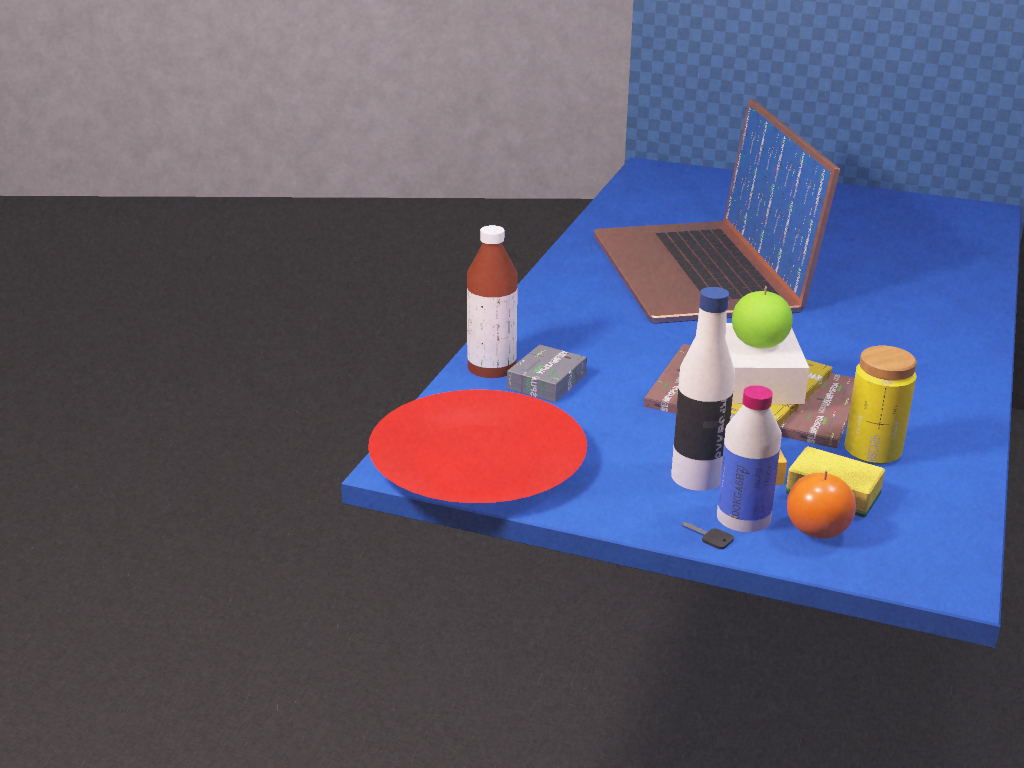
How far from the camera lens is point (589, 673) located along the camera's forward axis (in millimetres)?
2302

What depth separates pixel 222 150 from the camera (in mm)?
4312

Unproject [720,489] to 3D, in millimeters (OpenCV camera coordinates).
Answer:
(224, 114, 1391)

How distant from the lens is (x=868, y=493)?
4.584 feet

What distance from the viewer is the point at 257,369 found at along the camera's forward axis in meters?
3.30

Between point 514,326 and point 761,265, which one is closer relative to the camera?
point 514,326

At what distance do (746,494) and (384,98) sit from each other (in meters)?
3.13

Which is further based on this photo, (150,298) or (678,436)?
(150,298)

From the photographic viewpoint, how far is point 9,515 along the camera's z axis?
2.72 m

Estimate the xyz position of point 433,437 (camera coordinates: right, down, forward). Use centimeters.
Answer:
(-9.4, 6.4, 154.4)

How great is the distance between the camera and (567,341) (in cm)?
178.1

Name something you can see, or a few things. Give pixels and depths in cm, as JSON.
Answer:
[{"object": "box", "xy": [546, 373], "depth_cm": 164.0}, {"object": "jar", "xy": [880, 404], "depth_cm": 146.6}]

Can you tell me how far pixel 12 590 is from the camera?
2.49 m

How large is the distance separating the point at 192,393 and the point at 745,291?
67.63 inches

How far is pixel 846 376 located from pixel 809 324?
0.591 feet

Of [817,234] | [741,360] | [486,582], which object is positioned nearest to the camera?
[741,360]

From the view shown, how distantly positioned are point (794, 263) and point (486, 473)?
663 mm

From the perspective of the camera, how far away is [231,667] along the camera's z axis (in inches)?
90.81
